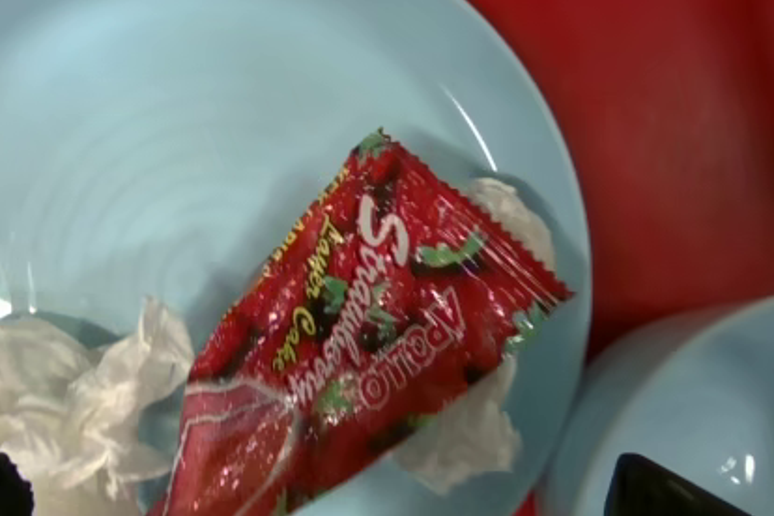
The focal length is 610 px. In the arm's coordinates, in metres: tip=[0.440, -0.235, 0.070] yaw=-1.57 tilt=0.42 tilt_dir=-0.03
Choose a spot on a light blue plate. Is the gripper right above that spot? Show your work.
Light blue plate: at (124, 103)
Spot straight below the gripper: (311, 413)
Error right in the image ≈ -0.050 m
Error up in the image ≈ 0.074 m
Image right, in the arm's axes = (cos(yaw), sin(yaw)) = (cos(-1.57), sin(-1.57)) = (0.001, -1.000)
Image up, in the arm's axes = (-sin(yaw), cos(yaw)) = (1.000, 0.001)
Move = error right × image right + error up × image up = -0.050 × (0.001, -1.000) + 0.074 × (1.000, 0.001) = (0.074, 0.050) m
Target = tip + move = (0.440, -0.235) + (0.074, 0.050) = (0.514, -0.185) m
Length of the move = √(0.074² + 0.050²) = 0.089 m
Lined up (within 0.02 m)? 0.089 ≥ 0.02, so no
